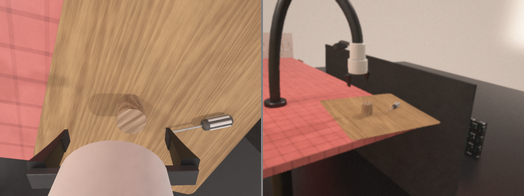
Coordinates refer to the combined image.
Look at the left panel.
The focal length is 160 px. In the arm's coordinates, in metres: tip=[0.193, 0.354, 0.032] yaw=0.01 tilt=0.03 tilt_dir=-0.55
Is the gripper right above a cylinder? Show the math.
Cylinder: pixel (130, 114)
Going straight down, the gripper lands at: (118, 84)
Gap right in the image ≈ 0.017 m
Gap up in the image ≈ -0.026 m
Image right, in the arm's axes = (cos(yaw), sin(yaw)) = (cos(0.01), sin(0.01)) = (1.000, 0.010)
Image up, in the arm's axes = (-sin(yaw), cos(yaw)) = (-0.010, 1.000)
Move = gap right × image right + gap up × image up = 0.017 × (1.000, 0.010) + (-0.026) × (-0.010, 1.000) = (0.017, -0.026) m
New position = tip + move = (0.193, 0.354) + (0.017, -0.026) = (0.210, 0.328) m
Length of the move = √(0.017² + (-0.026)²) = 0.031 m
Lined up (within 0.02 m)? 0.031 ≥ 0.02, so no
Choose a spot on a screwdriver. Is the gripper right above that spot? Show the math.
Screwdriver: pixel (212, 123)
Going straight down, the gripper lands at: (118, 84)
Gap right in the image ≈ 0.165 m
Gap up in the image ≈ -0.071 m
Image right, in the arm's axes = (cos(yaw), sin(yaw)) = (cos(0.01), sin(0.01)) = (1.000, 0.010)
Image up, in the arm's axes = (-sin(yaw), cos(yaw)) = (-0.010, 1.000)
Move = gap right × image right + gap up × image up = 0.165 × (1.000, 0.010) + (-0.071) × (-0.010, 1.000) = (0.166, -0.069) m
New position = tip + move = (0.193, 0.354) + (0.166, -0.069) = (0.359, 0.285) m
Length of the move = √(0.166² + (-0.069)²) = 0.180 m
Lined up (within 0.02 m)? 0.180 ≥ 0.02, so no
